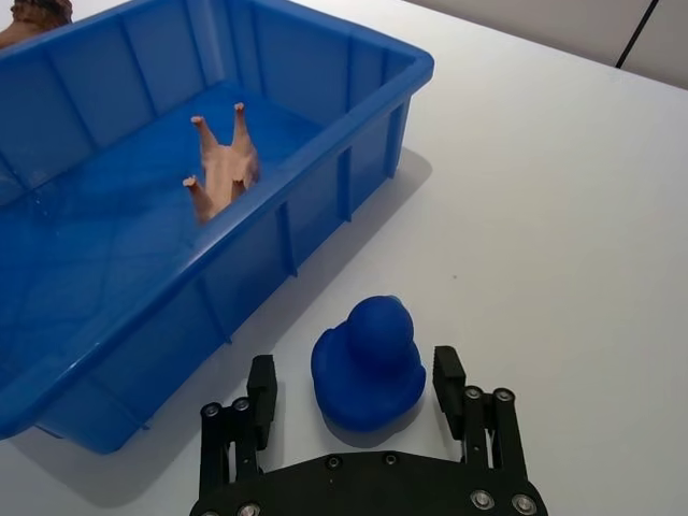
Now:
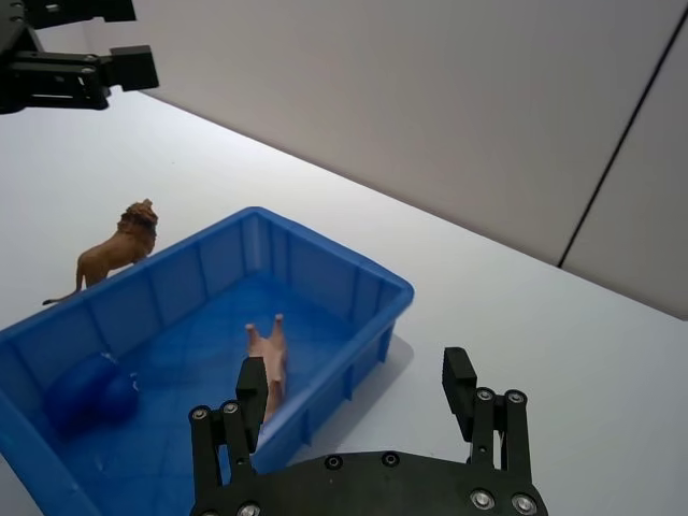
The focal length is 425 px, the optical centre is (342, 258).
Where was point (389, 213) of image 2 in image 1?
[394, 15]
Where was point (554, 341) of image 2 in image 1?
[614, 150]
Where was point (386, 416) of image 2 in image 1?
[397, 240]
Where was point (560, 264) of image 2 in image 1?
[619, 64]
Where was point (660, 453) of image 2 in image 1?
out of view
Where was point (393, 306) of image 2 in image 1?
[404, 78]
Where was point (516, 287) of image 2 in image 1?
[563, 91]
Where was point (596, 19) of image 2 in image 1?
out of view
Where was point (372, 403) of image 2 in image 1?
[378, 226]
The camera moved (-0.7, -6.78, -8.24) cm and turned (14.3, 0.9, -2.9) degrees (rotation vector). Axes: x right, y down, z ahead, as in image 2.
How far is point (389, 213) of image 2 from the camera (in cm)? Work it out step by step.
Same point in image 1: (394, 15)
Lens distortion: small
Without the rotation = (394, 15) rotated by (-14.3, -0.9, 2.9) degrees = (391, 143)
Shift in y = 143 - 213 = -70 px
Pixels from centre = 143 - 258 = -115 px
Depth = (focal length * move down - pixels from centre * move ahead) / shift = (425 * (-6.78) - (-115) * (-8.24)) / (-70) = (-2881.5 - 947.6) / (-70) = -3829.1 / (-70) = 54.7 cm
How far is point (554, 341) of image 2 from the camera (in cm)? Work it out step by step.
Same point in image 1: (614, 150)
Lens distortion: small
Without the rotation = (614, 150) rotated by (-14.3, -0.9, 2.9) degrees = (600, 272)
Shift in y = 272 - 341 = -69 px
Pixels from centre = 272 - 258 = 14 px
Depth = (focal length * move down - pixels from centre * move ahead) / shift = (425 * (-6.78) - 14 * (-8.24)) / (-69) = (-2881.5 - (-115.36)) / (-69) = -2766.14 / (-69) = 40.1 cm
